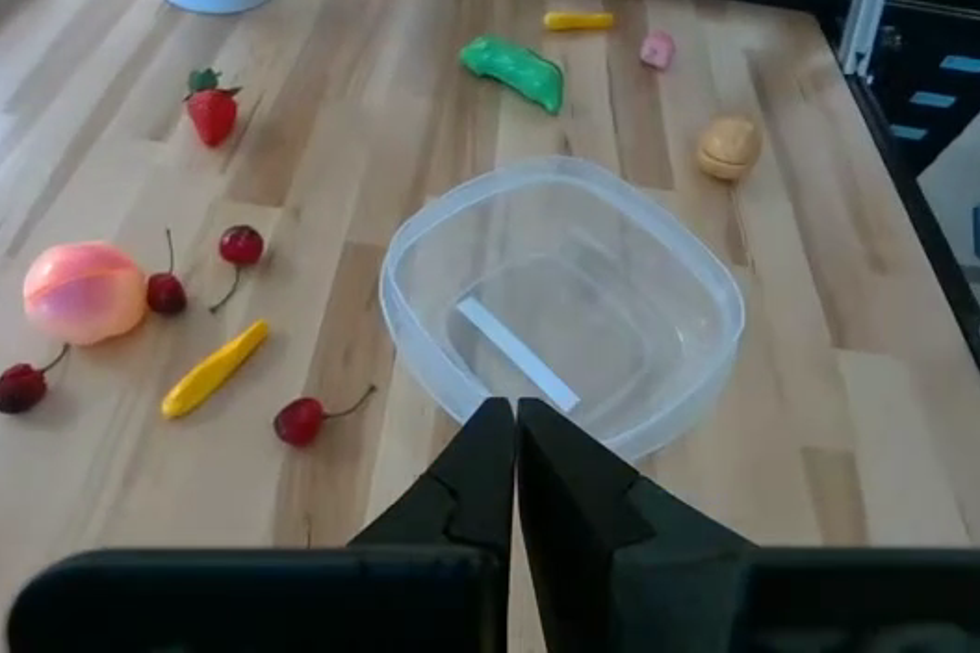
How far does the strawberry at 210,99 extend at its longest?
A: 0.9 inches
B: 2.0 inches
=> B
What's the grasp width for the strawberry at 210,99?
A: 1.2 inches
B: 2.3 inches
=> A
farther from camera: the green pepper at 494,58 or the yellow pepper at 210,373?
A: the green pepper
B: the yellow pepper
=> A
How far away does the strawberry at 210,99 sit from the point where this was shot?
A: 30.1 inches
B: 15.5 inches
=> B
